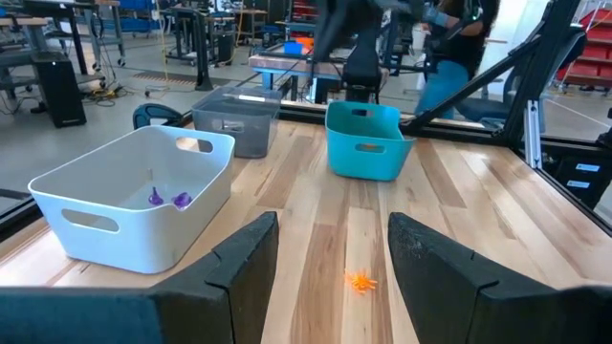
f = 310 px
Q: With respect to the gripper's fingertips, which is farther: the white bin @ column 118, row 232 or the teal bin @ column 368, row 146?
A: the teal bin
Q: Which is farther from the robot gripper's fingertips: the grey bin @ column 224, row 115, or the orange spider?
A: the grey bin
